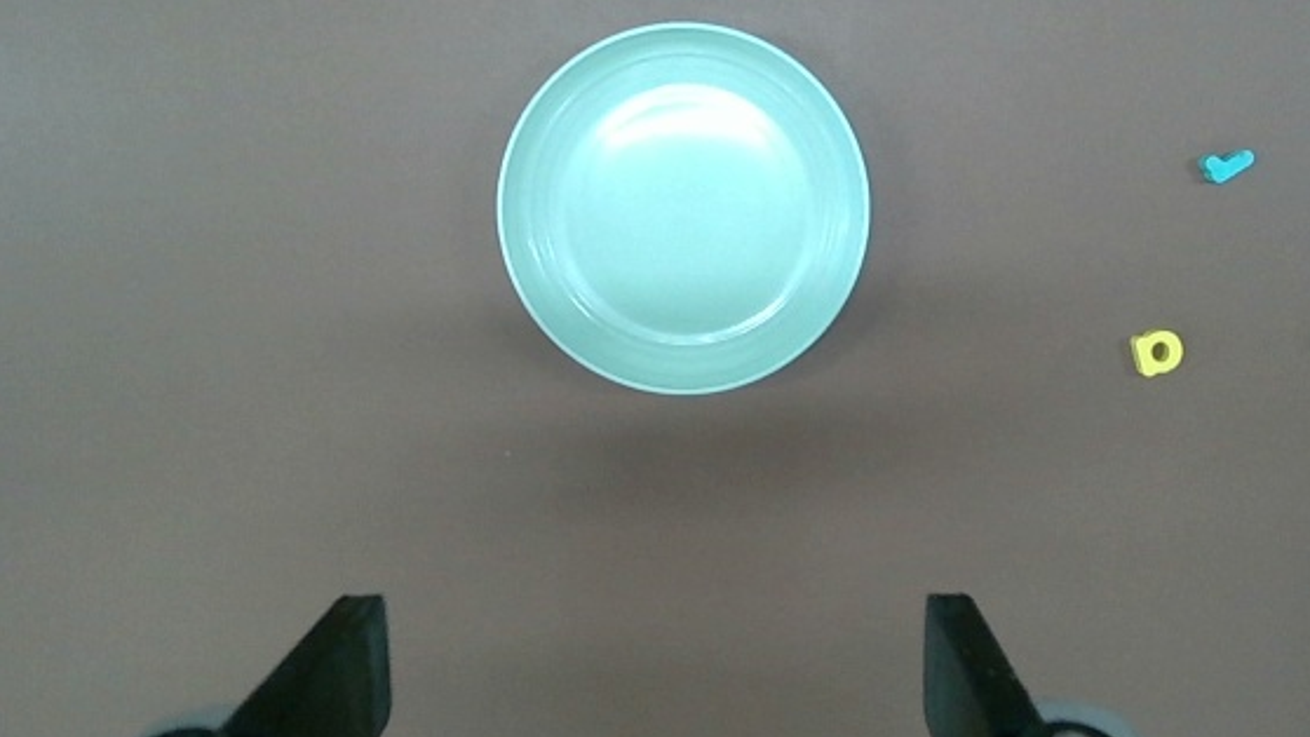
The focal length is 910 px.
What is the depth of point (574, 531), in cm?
53.1
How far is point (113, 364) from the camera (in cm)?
51.9
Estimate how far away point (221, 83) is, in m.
0.499
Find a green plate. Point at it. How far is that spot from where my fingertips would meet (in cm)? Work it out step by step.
Where the fingertips would meet: at (659, 615), depth ≈ 16.4 cm
Green plate: at (681, 212), depth ≈ 50.1 cm
Ahead = object depth − fingertip depth = 50.1 − 16.4 = 33.7 cm
Right of the fingertips ≈ -0.9 cm
Down from the fingertips ≈ -9.4 cm
Total distance = √(ahead² + right² + down²) = √(33.7² + (-0.9)² + (-9.4)²) = 35.0 cm
